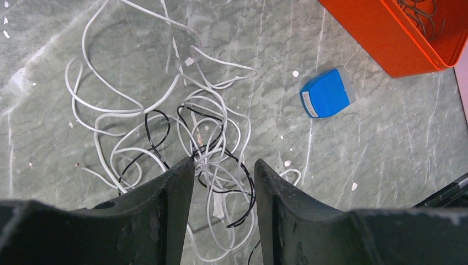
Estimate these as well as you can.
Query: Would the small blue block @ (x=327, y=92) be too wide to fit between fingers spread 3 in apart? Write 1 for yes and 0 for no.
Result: 0
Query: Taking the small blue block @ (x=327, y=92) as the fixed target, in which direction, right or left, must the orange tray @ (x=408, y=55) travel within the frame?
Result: left
